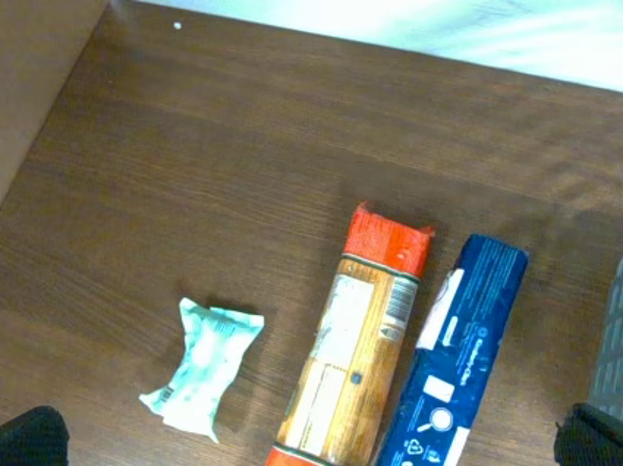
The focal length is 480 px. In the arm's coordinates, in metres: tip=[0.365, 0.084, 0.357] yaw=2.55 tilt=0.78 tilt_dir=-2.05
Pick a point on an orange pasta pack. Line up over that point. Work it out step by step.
Orange pasta pack: at (349, 359)
Where the gripper would land: (367, 423)
Offset right in the image ≈ -0.015 m
Offset up in the image ≈ 0.053 m
Image right, in the arm's axes = (cos(yaw), sin(yaw)) = (cos(2.55), sin(2.55)) = (-0.830, 0.558)
Image up, in the arm's axes = (-sin(yaw), cos(yaw)) = (-0.558, -0.830)
Move = offset right × image right + offset up × image up = -0.015 × (-0.830, 0.558) + 0.053 × (-0.558, -0.830) = (-0.017, -0.052) m
Goal = tip + move = (0.365, 0.084) + (-0.017, -0.052) = (0.348, 0.032) m
Distance to move = √((-0.017)² + (-0.052)²) = 0.055 m
Lined up to begin with (within 0.02 m)? 0.055 ≥ 0.02, so no
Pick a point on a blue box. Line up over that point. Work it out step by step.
Blue box: at (444, 389)
Where the gripper would land: (367, 423)
Offset right in the image ≈ 0.063 m
Offset up in the image ≈ 0.027 m
Image right, in the arm's axes = (cos(yaw), sin(yaw)) = (cos(2.55), sin(2.55)) = (-0.830, 0.558)
Image up, in the arm's axes = (-sin(yaw), cos(yaw)) = (-0.558, -0.830)
Move = offset right × image right + offset up × image up = 0.063 × (-0.830, 0.558) + 0.027 × (-0.558, -0.830) = (-0.067, 0.013) m
Goal = tip + move = (0.365, 0.084) + (-0.067, 0.013) = (0.298, 0.097) m
Distance to move = √((-0.067)² + 0.013²) = 0.068 m
Lined up to begin with (within 0.02 m)? 0.068 ≥ 0.02, so no
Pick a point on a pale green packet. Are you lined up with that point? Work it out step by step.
Pale green packet: at (204, 367)
Where the gripper would land: (367, 423)
Offset right in the image ≈ -0.149 m
Offset up in the image ≈ 0.047 m
Image right, in the arm's axes = (cos(yaw), sin(yaw)) = (cos(2.55), sin(2.55)) = (-0.830, 0.558)
Image up, in the arm's axes = (-sin(yaw), cos(yaw)) = (-0.558, -0.830)
Move = offset right × image right + offset up × image up = -0.149 × (-0.830, 0.558) + 0.047 × (-0.558, -0.830) = (0.097, -0.122) m
Goal = tip + move = (0.365, 0.084) + (0.097, -0.122) = (0.462, -0.038) m
Distance to move = √(0.097² + (-0.122)²) = 0.156 m
Lined up (within 0.02 m)? 0.156 ≥ 0.02, so no
